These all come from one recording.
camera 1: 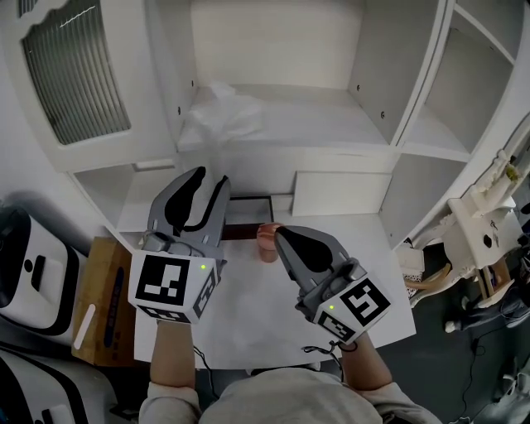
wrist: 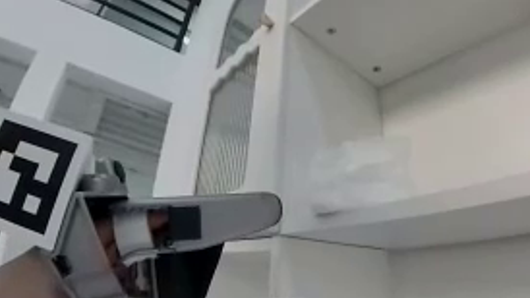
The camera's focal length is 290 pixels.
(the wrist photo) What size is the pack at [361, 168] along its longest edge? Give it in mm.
86
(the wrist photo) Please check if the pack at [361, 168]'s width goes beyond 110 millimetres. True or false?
false
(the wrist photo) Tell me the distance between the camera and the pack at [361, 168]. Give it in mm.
253
